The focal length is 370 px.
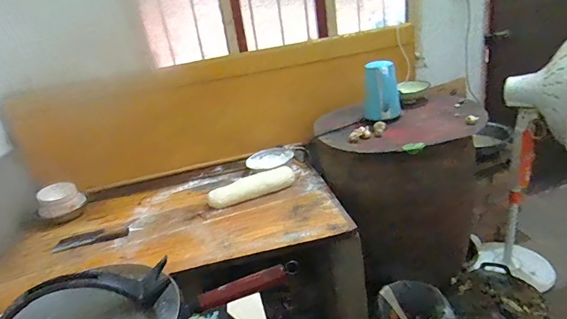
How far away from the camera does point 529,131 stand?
1599 mm

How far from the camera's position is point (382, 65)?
1.466 meters

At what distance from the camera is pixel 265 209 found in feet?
4.409

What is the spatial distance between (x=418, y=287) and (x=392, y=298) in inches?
5.23

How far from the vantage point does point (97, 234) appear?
134.1 cm

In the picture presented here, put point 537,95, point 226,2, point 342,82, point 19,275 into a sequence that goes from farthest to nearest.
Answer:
point 342,82 → point 226,2 → point 537,95 → point 19,275

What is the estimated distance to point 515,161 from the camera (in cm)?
169.5

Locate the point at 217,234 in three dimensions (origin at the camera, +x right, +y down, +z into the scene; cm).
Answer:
(-23.2, 26.0, 127.2)

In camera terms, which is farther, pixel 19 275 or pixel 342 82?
pixel 342 82

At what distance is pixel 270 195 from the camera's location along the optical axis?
1476 millimetres

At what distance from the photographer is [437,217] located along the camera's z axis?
182.1 centimetres

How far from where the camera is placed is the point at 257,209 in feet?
4.496

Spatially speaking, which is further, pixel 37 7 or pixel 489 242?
pixel 489 242

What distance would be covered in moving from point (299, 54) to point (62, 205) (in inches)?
50.59

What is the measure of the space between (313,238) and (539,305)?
95.4 centimetres

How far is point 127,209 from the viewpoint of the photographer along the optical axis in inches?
60.18

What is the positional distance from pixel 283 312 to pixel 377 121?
0.873 meters

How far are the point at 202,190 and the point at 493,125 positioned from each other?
1399 millimetres

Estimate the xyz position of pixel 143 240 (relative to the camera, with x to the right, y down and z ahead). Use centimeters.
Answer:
(-48.7, 27.9, 125.9)

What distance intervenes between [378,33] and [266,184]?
92.1 centimetres

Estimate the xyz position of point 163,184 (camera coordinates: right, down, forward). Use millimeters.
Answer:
(-589, 123, 1780)

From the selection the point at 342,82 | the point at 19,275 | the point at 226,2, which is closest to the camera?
the point at 19,275

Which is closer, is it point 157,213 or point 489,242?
point 157,213
